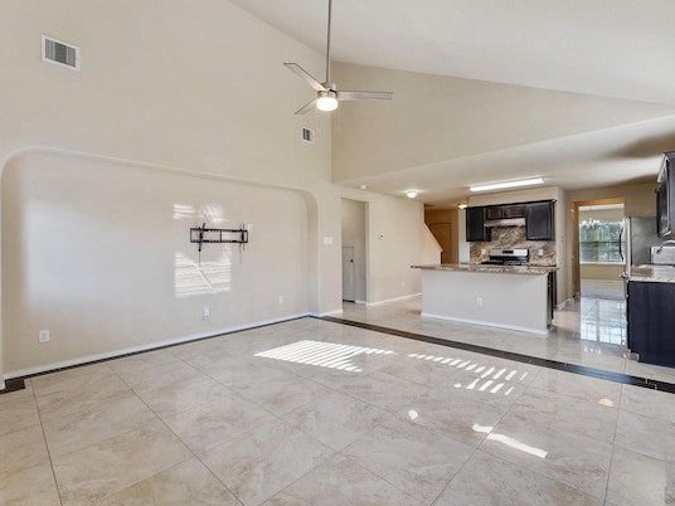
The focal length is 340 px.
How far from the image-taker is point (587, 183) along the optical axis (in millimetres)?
6365

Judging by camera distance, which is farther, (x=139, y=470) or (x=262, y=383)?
(x=262, y=383)

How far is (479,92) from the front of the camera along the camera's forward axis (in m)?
4.15

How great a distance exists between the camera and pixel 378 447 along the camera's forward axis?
7.03 feet

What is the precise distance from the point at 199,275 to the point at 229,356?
137 centimetres

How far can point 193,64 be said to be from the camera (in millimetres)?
4335

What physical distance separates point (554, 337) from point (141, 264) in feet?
17.8

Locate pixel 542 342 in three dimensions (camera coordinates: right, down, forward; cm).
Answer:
(259, 114, 432)

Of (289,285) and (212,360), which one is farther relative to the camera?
(289,285)

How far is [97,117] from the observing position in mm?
3573

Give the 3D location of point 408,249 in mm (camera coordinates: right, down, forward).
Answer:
(1736, -80, 8263)

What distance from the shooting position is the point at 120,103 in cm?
373

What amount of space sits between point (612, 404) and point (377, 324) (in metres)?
3.20

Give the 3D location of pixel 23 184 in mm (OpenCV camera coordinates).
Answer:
(-3157, -690, 3339)

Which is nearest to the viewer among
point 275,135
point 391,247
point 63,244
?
point 63,244

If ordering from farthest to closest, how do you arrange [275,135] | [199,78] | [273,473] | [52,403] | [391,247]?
[391,247], [275,135], [199,78], [52,403], [273,473]

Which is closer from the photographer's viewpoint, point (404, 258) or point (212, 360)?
point (212, 360)

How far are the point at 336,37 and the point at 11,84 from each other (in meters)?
3.67

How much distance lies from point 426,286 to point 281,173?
3.13 metres

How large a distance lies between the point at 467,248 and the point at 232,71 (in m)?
6.08

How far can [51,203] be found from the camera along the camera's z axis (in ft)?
11.5

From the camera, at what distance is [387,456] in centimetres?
205

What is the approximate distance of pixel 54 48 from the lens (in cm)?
330
